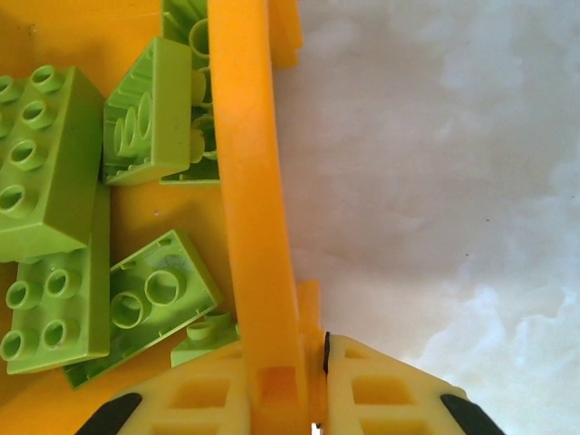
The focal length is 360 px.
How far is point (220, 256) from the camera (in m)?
0.132
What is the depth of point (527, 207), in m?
0.126
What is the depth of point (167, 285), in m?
0.122
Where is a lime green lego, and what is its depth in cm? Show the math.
Pixel: (51, 109)
Endpoints: (51, 66), (51, 253)
Span in pixels = 253 - 66 = 187 px
Physical span ≈ 6.2 cm
Depth = focal length * physical span / span in pixels = 360 * 6.2 / 187 = 11.9 cm
